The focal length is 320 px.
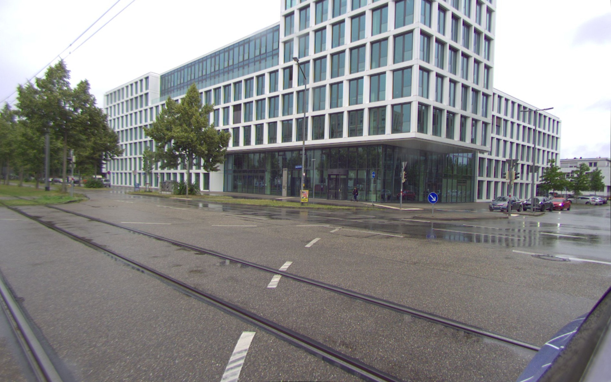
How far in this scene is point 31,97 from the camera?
24515mm

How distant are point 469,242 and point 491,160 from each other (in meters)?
49.4

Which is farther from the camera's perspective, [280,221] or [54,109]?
[54,109]

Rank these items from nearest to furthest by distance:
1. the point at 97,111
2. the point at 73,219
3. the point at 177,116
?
the point at 73,219, the point at 97,111, the point at 177,116

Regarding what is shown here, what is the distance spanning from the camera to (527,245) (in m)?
9.34

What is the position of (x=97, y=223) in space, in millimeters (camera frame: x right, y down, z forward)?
(-6460, 1102, 10003)

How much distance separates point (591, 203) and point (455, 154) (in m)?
31.3

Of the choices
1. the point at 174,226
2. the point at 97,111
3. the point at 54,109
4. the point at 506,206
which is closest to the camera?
the point at 174,226

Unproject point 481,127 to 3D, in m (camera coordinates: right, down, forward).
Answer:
(21.73, -6.95, 38.23)

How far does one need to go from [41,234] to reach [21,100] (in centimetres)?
2307

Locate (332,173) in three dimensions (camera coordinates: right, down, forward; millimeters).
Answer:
(3762, -1640, 38793)

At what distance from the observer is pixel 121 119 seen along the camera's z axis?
79.4 metres

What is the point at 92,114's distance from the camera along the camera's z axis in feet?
86.1

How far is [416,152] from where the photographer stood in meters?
38.5

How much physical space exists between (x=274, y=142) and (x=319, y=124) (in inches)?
299

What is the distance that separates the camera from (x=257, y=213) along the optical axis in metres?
16.7

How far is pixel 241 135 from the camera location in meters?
47.8

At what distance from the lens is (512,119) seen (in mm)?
53945

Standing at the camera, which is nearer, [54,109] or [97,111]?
[54,109]

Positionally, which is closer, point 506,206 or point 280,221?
point 280,221

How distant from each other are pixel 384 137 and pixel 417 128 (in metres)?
3.44

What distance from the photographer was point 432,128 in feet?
105

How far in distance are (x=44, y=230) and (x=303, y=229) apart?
24.0ft
